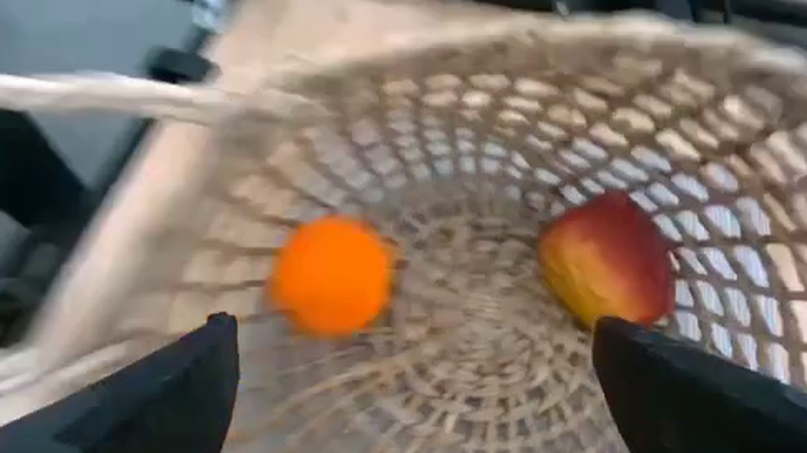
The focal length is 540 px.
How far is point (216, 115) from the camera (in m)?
0.174
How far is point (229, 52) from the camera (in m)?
0.491
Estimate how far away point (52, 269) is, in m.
0.375
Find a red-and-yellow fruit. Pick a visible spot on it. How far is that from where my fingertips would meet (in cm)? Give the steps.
Where the fingertips would meet: pixel (426, 336), depth ≈ 10.9 cm
Red-and-yellow fruit: pixel (605, 246), depth ≈ 31.6 cm
Ahead = object depth − fingertip depth = 31.6 − 10.9 = 20.7 cm
Right of the fingertips ≈ 12.6 cm
Down from the fingertips ≈ -1.8 cm
Total distance = √(ahead² + right² + down²) = √(20.7² + 12.6² + (-1.8)²) = 24.3 cm
